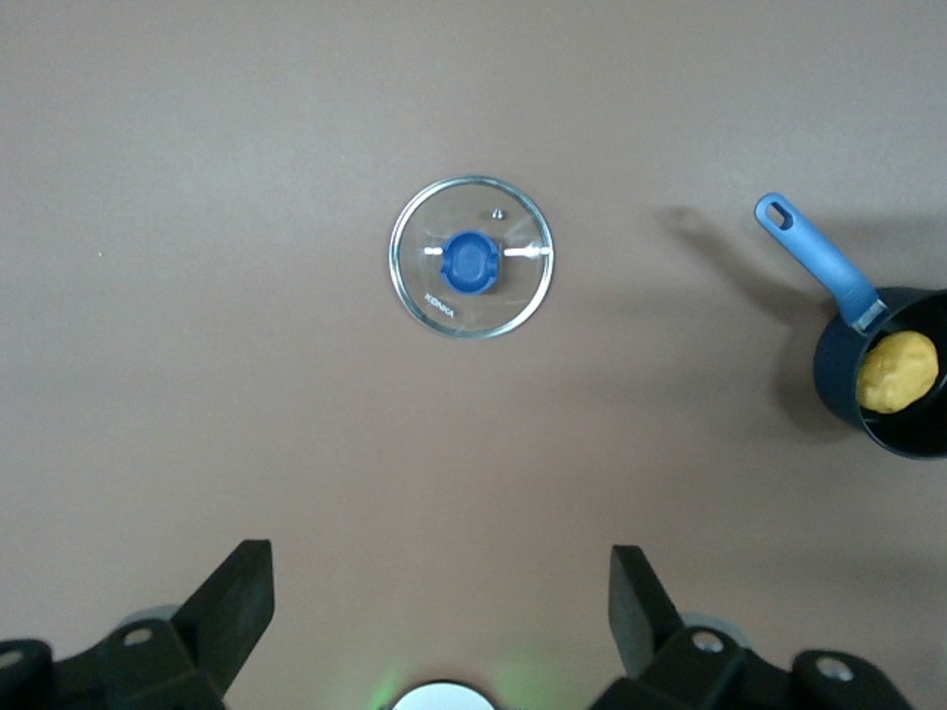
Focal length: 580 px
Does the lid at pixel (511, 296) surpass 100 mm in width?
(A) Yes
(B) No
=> A
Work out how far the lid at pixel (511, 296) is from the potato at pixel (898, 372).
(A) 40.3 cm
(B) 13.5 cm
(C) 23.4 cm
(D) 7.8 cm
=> A
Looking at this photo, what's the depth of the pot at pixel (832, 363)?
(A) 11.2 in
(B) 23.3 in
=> B
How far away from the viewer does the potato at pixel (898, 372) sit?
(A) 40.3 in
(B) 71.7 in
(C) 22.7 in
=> C
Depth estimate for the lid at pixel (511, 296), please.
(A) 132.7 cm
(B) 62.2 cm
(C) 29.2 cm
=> B
